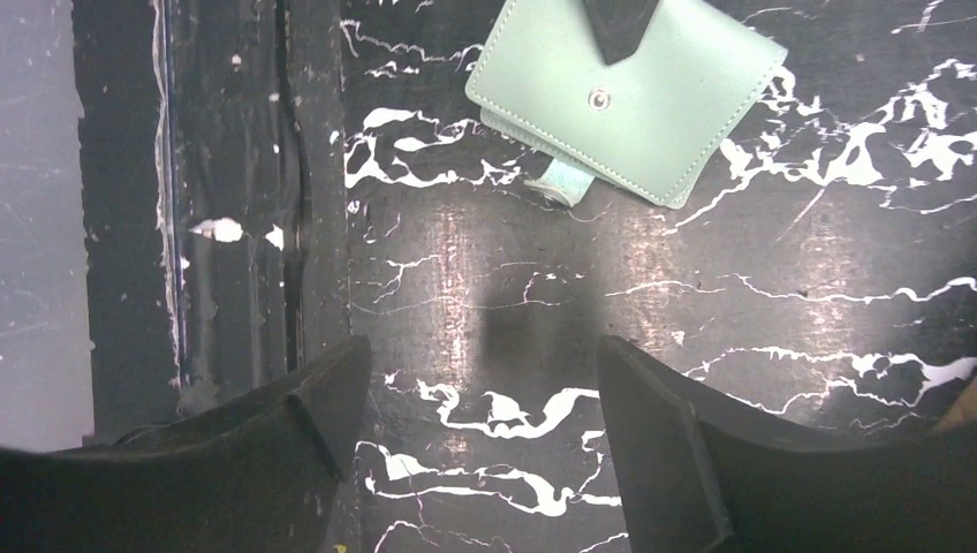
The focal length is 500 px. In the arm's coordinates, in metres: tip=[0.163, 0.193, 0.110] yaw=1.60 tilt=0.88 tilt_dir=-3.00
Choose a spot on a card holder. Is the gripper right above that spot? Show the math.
Card holder: at (628, 83)
Spot straight below the gripper: (509, 319)
Error right in the picture: about 0.052 m
Error up in the picture: about 0.100 m
Picture right, in the arm's axes = (cos(yaw), sin(yaw)) = (cos(1.60), sin(1.60)) = (-0.029, 1.000)
Picture up, in the arm's axes = (-sin(yaw), cos(yaw)) = (-1.000, -0.029)
Move = error right * picture right + error up * picture up = 0.052 * (-0.029, 1.000) + 0.100 * (-1.000, -0.029) = (-0.102, 0.049) m
Target = tip + move = (0.163, 0.193) + (-0.102, 0.049) = (0.061, 0.242) m
Distance to move = sqrt((-0.102)^2 + 0.049^2) = 0.113 m
Lined up (within 0.02 m)? 0.113 >= 0.02, so no
